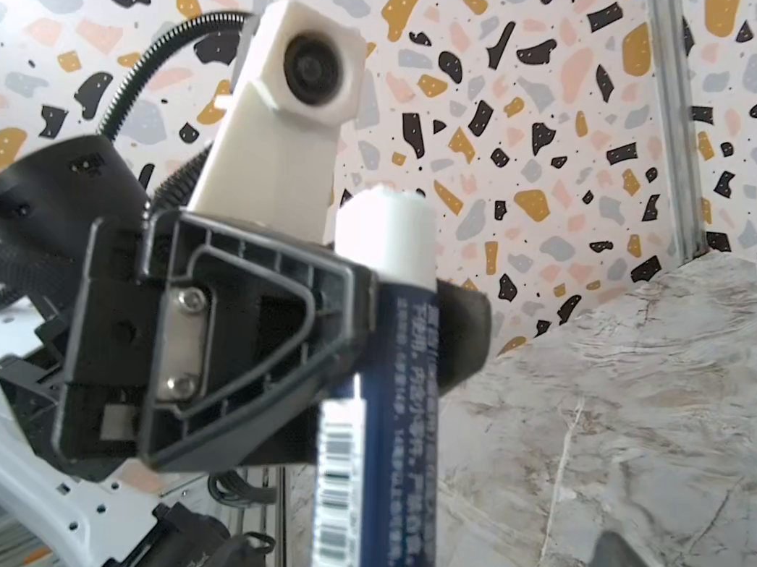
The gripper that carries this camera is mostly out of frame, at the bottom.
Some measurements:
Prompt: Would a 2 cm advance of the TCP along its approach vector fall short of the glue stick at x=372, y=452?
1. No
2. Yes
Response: 1

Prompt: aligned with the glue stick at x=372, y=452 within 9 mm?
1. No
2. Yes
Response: 1

